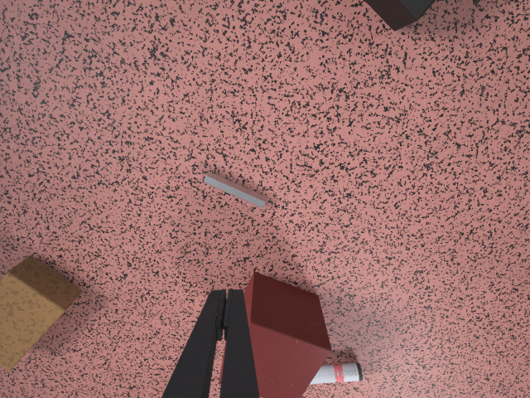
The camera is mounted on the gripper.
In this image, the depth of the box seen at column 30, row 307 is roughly 0.234 m.
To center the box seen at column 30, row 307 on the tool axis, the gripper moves 0.165 m left and 0.088 m down.
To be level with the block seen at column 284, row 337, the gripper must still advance 0.062 m.
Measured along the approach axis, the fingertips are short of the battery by 0.105 m.
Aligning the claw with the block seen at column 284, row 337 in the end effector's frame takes 0.028 m right and 0.082 m down.
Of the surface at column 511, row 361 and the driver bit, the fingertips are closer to the driver bit.
